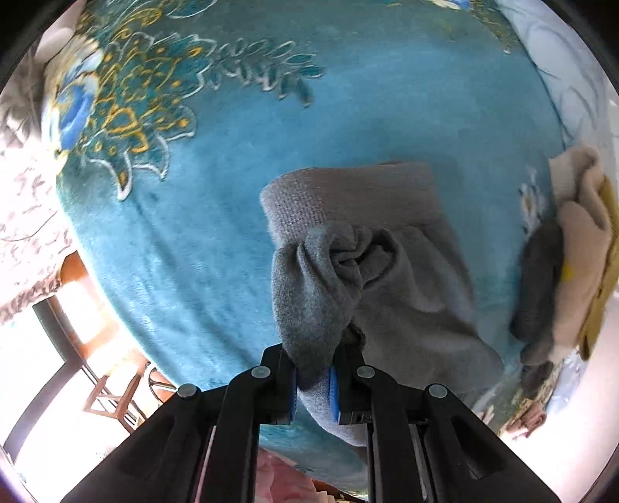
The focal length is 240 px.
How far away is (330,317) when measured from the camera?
0.289 ft

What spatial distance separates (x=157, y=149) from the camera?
0.435 ft

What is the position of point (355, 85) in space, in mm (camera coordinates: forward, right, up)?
(136, 33, 126)

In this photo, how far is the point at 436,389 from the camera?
0.064m

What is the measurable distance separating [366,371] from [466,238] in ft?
0.510

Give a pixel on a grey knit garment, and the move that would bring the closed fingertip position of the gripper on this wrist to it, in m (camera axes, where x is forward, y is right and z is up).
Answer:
(371,271), offset (-0.019, 0.030, 0.030)

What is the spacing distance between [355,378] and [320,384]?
0.074 feet

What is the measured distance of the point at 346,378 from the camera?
0.077m

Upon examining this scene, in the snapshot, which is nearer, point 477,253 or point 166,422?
point 166,422

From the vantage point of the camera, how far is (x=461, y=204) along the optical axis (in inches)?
6.37

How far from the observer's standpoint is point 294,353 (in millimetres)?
89

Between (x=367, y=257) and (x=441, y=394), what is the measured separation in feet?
0.231

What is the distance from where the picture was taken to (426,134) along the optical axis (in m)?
0.144

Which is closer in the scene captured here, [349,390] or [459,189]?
[349,390]

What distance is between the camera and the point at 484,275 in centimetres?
18.0

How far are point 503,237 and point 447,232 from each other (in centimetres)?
9.4

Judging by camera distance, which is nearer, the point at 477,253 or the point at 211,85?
the point at 211,85

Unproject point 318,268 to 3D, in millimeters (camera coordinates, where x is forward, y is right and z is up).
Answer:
(92, 3, -3)

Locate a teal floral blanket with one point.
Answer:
(217,217)
